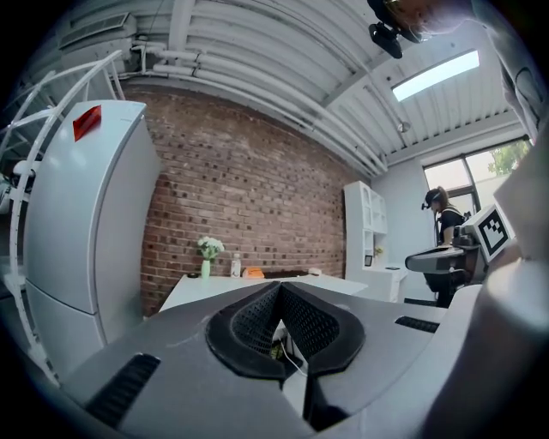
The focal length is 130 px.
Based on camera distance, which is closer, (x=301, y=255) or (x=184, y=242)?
(x=184, y=242)

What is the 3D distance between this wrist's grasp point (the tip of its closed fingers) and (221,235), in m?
0.954

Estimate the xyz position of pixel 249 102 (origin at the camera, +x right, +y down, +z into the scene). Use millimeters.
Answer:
(-327, -1346, 1186)

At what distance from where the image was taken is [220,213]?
973 millimetres

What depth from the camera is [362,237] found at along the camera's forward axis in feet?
4.610

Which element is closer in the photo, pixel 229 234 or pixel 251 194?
pixel 229 234

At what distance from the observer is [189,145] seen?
2.925ft

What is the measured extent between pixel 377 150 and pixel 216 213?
9.880 feet

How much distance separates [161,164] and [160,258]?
0.718 meters

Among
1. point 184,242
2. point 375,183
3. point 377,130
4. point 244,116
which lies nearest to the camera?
point 184,242

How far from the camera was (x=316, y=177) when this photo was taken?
1.568 meters

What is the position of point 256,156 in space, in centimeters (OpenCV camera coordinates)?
(-21.0, -61.1, 119.0)

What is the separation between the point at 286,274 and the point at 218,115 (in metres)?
1.682

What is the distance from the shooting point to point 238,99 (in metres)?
1.142

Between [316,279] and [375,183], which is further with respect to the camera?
[375,183]

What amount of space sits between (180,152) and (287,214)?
1.115 m

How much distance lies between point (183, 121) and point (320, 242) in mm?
1885

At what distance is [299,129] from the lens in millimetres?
1557

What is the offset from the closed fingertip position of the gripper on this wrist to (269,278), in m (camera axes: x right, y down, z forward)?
(-0.069, 0.418, 0.865)

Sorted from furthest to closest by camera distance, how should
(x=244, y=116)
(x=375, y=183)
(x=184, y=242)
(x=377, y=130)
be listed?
(x=375, y=183) → (x=377, y=130) → (x=244, y=116) → (x=184, y=242)

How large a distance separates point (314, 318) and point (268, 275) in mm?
1045

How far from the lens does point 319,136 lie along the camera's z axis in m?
1.622

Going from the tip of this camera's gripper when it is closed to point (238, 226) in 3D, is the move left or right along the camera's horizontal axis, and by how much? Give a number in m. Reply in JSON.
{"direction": "left", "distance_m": 0.322}

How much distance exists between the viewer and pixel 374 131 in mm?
1642

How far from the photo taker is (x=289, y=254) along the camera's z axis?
1228mm

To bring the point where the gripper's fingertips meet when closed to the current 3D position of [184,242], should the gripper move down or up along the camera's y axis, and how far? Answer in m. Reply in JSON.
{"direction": "down", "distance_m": 0.116}

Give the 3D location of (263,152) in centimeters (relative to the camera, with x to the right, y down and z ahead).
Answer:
(-14.1, -68.3, 124.0)
